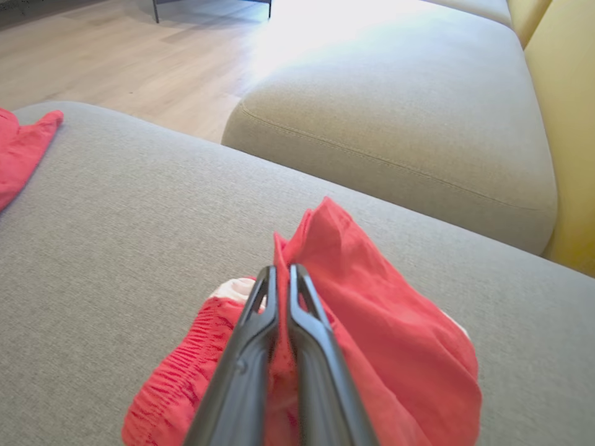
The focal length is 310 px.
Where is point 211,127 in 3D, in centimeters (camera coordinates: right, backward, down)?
(-31.2, -111.7, -34.3)

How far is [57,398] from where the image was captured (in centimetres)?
15.5

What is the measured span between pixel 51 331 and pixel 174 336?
80 mm

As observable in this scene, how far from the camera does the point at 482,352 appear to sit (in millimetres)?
207

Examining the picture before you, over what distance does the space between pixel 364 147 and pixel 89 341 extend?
424 mm

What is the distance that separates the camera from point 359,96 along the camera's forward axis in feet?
1.728

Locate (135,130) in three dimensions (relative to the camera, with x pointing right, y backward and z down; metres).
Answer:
(-0.195, -0.366, -0.112)

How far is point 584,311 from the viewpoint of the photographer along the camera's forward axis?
0.828 feet

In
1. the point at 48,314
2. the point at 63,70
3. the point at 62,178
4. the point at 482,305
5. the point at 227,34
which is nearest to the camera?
the point at 48,314

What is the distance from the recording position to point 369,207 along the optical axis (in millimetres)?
312

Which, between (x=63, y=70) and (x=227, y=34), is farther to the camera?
(x=227, y=34)

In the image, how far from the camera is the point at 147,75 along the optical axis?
1.359 meters

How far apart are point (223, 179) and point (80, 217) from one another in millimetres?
131

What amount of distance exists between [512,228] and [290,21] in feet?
7.151

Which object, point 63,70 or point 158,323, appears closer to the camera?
point 158,323

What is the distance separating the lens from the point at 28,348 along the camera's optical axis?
0.562 ft

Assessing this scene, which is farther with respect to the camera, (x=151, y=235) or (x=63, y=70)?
(x=63, y=70)

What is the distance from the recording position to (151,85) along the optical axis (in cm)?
130.0

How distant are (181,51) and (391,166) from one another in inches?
60.83

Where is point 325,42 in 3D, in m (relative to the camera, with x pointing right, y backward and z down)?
(0.062, -0.725, -0.407)

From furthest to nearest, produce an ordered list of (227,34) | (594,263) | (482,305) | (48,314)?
(227,34) > (594,263) > (482,305) > (48,314)

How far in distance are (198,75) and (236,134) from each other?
1056 mm

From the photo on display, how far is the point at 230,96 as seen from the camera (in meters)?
1.308
